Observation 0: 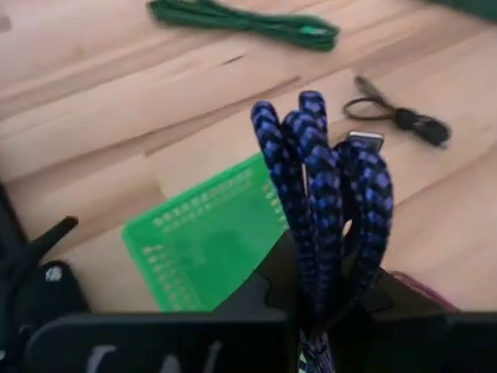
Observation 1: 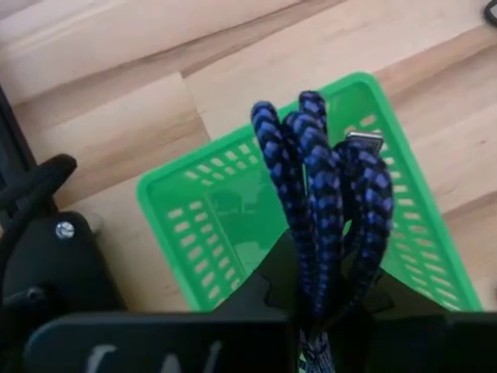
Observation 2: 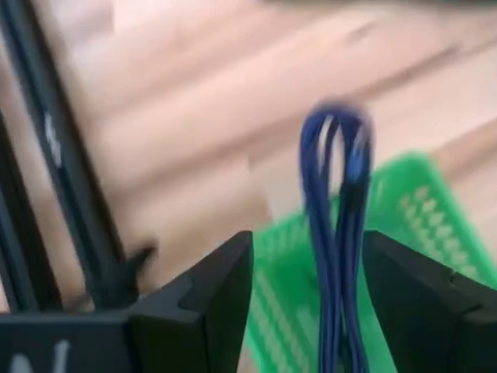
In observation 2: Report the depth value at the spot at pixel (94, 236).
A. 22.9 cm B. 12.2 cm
A. 22.9 cm
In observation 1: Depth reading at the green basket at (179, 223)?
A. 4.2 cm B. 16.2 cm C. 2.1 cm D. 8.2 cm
B. 16.2 cm
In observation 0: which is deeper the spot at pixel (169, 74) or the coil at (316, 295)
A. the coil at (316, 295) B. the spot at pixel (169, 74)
B. the spot at pixel (169, 74)
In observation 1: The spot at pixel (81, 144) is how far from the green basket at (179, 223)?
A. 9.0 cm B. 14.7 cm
A. 9.0 cm
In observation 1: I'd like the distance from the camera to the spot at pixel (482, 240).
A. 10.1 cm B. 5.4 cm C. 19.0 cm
C. 19.0 cm
